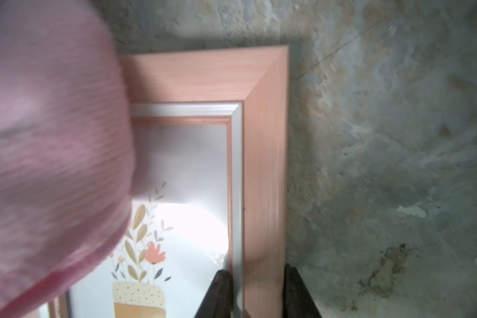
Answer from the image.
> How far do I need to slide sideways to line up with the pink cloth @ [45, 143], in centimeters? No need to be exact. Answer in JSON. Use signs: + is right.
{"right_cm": -6}
